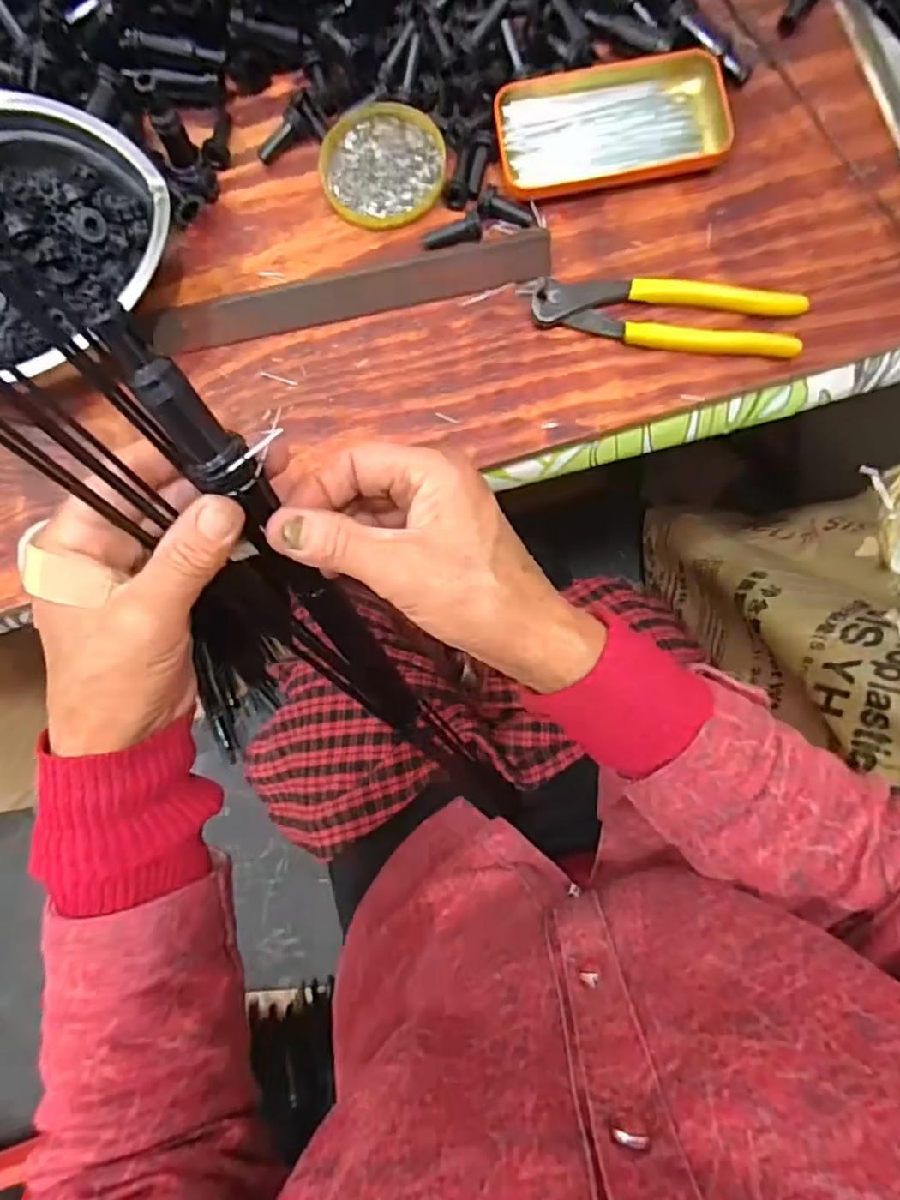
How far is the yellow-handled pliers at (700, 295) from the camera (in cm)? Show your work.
Opposite edges: (530, 286), (804, 315)
True size across the view ≈ 17.3 cm
Apparent size = √((804 - 530)² + (315 - 286)²) = 276 px
Focal length ≈ 640 px
Distance from the camera = focal length · true size / apparent size = 640 · 17.3 / 276 = 40.1 cm
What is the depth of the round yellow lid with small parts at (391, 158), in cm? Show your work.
Opposite edges: (318, 166), (447, 166)
True size across the view ≈ 8.6 cm
Apparent size = 447 - 318 = 129 px
Distance from the camera = focal length · true size / apparent size = 640 · 8.6 / 129 = 42.7 cm
